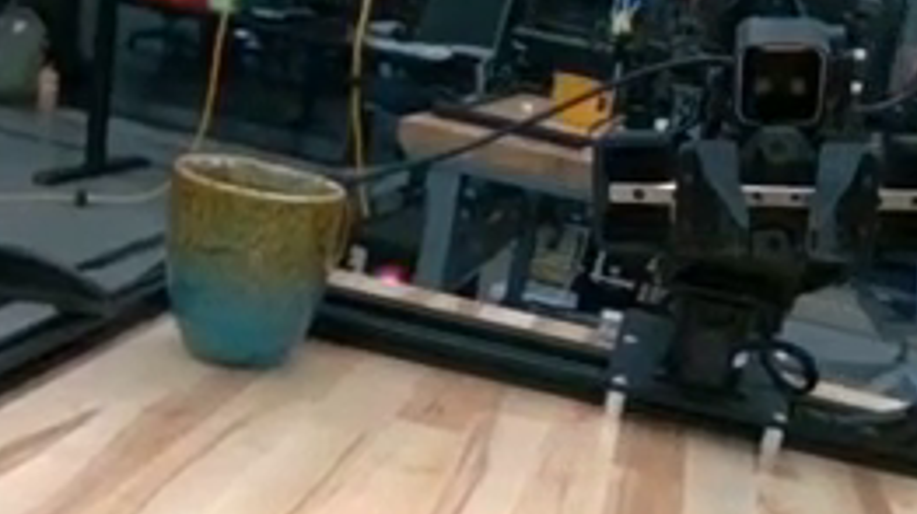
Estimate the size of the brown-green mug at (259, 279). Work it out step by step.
Real span ≈ 13.1 cm
Edges: (259, 162), (259, 365)
Span in the image = 365 - 162 = 203 px
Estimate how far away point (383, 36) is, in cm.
356.0
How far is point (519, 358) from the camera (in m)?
0.783
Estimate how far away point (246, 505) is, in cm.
53.1
